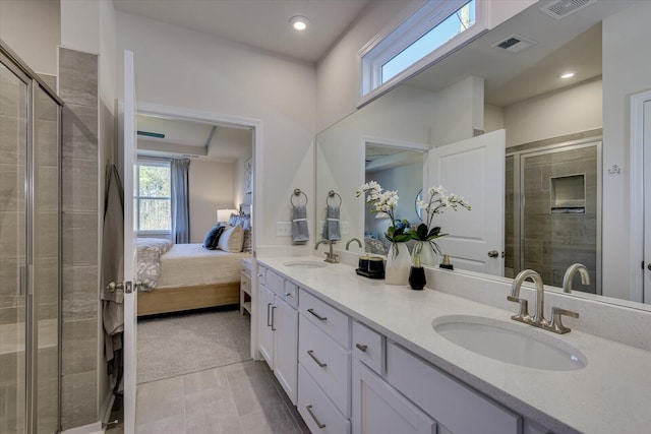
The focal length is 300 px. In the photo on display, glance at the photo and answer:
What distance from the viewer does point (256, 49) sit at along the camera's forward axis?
101 inches

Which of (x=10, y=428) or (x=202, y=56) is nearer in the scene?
(x=10, y=428)

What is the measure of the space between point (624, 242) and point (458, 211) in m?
0.63

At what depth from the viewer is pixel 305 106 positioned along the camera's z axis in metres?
2.78

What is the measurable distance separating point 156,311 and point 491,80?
3.80 meters

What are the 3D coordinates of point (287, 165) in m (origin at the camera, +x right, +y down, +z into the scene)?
(-0.35, -0.47, 2.70)

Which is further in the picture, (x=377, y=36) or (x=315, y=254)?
(x=315, y=254)

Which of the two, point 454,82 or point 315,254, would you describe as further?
point 315,254

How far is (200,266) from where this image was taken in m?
3.62

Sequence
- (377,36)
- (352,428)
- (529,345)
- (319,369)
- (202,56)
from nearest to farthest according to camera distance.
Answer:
(529,345), (352,428), (319,369), (377,36), (202,56)

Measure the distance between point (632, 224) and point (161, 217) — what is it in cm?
718

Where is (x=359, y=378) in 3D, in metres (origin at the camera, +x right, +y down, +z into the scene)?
(0.13, 0.61, 1.12)

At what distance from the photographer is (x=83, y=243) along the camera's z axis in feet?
5.40

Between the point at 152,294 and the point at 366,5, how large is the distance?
3.50 m

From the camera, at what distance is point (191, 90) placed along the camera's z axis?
233 cm

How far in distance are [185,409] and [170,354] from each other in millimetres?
860

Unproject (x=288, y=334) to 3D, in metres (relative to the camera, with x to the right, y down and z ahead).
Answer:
(-0.23, 0.73, 1.83)

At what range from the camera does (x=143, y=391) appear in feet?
6.83

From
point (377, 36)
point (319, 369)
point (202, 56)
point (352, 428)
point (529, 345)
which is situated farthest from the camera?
point (202, 56)

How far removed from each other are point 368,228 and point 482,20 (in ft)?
4.35

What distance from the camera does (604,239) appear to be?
959 mm

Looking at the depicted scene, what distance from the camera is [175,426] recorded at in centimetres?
175

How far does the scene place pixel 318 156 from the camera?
2.75 metres
